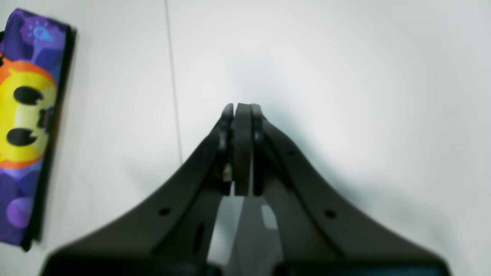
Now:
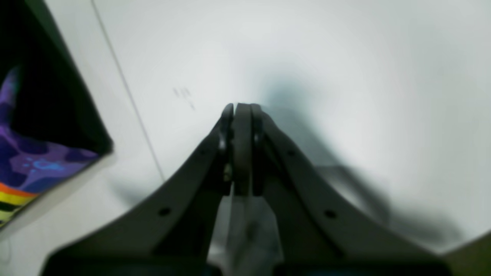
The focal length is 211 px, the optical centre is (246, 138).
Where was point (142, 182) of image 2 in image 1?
hidden
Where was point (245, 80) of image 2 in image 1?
hidden
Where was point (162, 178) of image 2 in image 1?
hidden
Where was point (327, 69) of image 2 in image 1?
hidden
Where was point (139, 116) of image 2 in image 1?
hidden
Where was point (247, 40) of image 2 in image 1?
hidden
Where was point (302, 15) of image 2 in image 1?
[319, 155]
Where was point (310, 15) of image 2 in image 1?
[324, 157]
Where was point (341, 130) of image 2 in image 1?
hidden
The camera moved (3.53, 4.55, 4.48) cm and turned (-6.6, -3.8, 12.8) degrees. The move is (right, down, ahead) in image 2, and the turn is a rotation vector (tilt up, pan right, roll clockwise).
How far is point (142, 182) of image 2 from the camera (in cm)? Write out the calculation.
Same point in image 1: hidden, so can't triangulate
Depth ≈ 13.8 cm
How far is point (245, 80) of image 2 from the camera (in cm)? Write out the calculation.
Same point in image 1: hidden, so can't triangulate
Depth ≈ 11.8 cm
